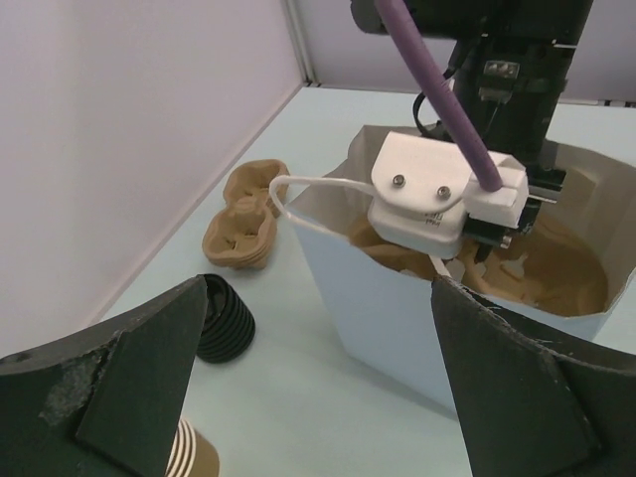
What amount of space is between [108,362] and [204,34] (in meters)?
0.759

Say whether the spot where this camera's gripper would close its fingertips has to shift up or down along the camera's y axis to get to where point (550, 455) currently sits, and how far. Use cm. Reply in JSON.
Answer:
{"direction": "down", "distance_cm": 2.4}

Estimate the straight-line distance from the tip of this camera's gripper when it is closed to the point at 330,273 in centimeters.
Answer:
17.5

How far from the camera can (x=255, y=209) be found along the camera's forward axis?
60.6cm

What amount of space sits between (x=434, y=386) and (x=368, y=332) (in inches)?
3.70

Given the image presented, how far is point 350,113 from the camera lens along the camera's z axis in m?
0.824

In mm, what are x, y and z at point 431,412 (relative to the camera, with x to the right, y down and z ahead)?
(120, 187, 421)

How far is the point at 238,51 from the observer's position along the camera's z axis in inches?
30.88

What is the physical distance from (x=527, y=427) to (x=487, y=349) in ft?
0.071

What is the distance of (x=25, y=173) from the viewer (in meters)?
0.510

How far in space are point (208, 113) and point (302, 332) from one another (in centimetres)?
47.7

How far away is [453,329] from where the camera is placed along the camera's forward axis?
0.125 metres

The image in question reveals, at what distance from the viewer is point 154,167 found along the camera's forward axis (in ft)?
2.218

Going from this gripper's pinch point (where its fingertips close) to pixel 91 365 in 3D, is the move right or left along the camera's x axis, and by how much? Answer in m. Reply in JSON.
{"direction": "left", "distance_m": 0.044}

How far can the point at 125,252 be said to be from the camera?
66.2 cm

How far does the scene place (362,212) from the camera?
36.3 centimetres

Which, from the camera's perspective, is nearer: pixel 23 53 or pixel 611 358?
pixel 611 358

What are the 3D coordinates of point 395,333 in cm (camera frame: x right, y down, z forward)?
(6.5, 8.1, 34.4)

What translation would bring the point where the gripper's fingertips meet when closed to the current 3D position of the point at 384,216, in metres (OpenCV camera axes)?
(0.030, -0.029, 0.026)

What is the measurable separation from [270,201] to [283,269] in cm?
11.4

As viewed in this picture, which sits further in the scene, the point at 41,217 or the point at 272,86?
the point at 272,86

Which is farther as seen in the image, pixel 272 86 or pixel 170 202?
pixel 272 86

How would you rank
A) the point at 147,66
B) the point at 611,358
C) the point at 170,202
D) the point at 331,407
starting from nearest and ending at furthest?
the point at 611,358 → the point at 331,407 → the point at 147,66 → the point at 170,202

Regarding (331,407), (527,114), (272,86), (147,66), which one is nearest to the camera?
(527,114)

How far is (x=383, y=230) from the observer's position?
7.10 inches

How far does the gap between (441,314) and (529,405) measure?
2.29 inches

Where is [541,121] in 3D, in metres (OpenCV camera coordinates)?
(0.122, -0.066, 0.213)
